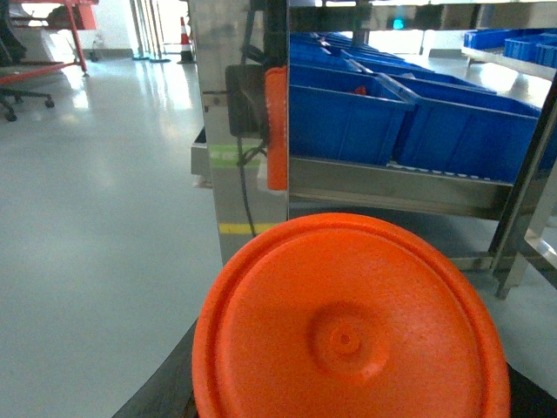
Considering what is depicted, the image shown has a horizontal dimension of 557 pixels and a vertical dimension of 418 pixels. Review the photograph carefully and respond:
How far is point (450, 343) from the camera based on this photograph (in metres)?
0.06

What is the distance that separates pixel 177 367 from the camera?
6.5 cm

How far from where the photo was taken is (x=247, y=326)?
6.3cm

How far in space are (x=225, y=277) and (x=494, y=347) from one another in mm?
51

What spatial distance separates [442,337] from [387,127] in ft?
2.69

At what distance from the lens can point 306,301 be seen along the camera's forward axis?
64 millimetres

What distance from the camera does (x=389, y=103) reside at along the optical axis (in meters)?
0.79

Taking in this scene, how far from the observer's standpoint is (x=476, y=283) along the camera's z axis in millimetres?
954

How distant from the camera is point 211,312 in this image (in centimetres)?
6.5

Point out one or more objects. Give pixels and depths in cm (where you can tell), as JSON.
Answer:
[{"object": "round orange disc", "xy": [348, 323], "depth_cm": 6.4}, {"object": "orange rounded bar", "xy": [276, 131]}]

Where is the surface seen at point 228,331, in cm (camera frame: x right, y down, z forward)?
(-1.0, 2.1, 6.3)

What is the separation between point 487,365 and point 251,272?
46 mm

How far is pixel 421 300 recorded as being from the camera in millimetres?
65

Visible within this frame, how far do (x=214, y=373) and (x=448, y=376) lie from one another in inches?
1.65

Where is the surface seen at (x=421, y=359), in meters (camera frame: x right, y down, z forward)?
(0.025, 0.026, 0.063)

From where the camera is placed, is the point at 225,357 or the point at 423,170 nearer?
the point at 225,357

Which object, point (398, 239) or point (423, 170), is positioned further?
point (423, 170)
